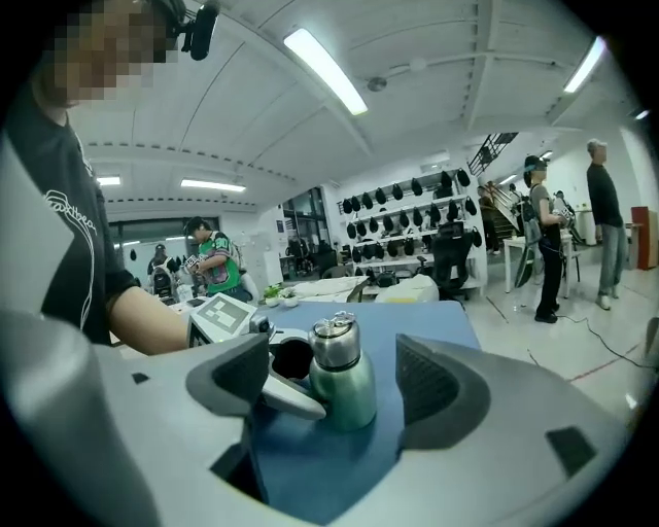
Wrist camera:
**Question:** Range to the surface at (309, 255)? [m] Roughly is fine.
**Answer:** The surface at (309, 255) sits about 5.88m away.

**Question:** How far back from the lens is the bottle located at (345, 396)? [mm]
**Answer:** Its depth is about 129mm.

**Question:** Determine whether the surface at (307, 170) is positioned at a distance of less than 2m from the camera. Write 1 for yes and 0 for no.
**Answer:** 0

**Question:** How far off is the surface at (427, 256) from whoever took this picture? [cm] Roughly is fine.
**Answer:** Close to 190cm.

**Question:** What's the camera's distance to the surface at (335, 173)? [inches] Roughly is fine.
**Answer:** Roughly 122in.

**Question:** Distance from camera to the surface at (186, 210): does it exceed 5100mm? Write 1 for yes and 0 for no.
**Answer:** 0

